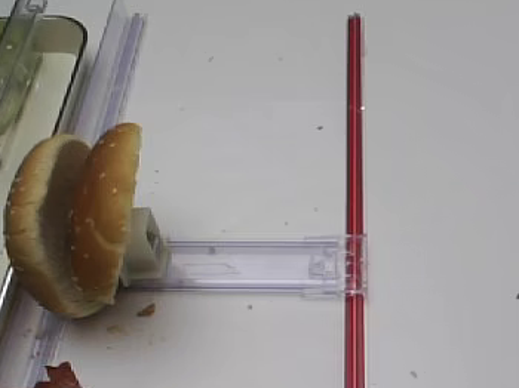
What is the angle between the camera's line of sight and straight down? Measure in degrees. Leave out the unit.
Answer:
41
